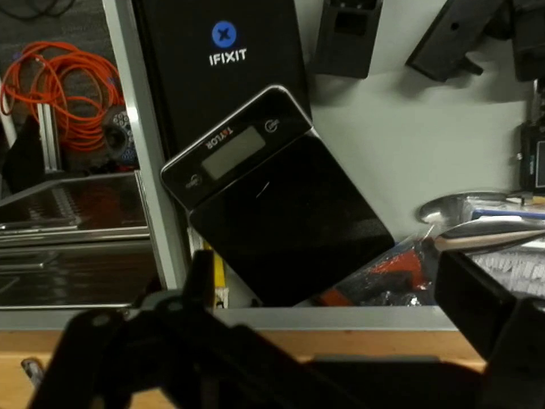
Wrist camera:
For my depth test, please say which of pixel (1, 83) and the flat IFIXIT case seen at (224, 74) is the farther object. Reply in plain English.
Given pixel (1, 83) and the flat IFIXIT case seen at (224, 74), the farther one from the lens is pixel (1, 83).
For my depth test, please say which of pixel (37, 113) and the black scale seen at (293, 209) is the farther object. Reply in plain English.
Given pixel (37, 113) and the black scale seen at (293, 209), the farther one from the lens is pixel (37, 113).
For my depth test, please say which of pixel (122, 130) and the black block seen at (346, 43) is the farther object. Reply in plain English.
Given pixel (122, 130) and the black block seen at (346, 43), the farther one from the lens is pixel (122, 130).
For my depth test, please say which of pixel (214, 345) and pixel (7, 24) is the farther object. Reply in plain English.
Given pixel (214, 345) and pixel (7, 24), the farther one from the lens is pixel (7, 24).
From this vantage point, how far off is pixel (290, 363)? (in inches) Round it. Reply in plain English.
The distance from the camera to pixel (290, 363) is 3 inches.
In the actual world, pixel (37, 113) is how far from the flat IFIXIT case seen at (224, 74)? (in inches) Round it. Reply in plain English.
From pixel (37, 113) to the flat IFIXIT case seen at (224, 74) it is 46 inches.
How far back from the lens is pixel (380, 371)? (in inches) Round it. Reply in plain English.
In camera coordinates, pixel (380, 371) has a depth of 4 inches.
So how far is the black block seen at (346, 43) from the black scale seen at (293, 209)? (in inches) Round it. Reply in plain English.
The segment joining the black block seen at (346, 43) and the black scale seen at (293, 209) has a length of 6 inches.
